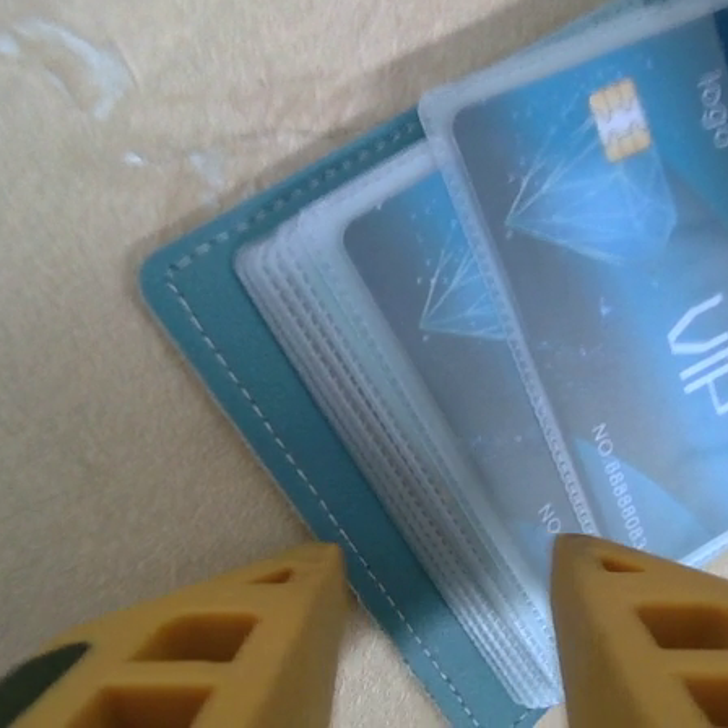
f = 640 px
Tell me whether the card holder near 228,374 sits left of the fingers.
Yes.
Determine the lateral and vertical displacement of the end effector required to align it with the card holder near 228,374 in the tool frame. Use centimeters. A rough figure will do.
3 left, 3 up
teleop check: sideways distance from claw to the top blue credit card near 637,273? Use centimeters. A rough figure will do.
3 right
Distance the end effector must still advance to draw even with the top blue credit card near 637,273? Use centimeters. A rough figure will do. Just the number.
3
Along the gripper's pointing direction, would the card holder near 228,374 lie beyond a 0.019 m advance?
No.
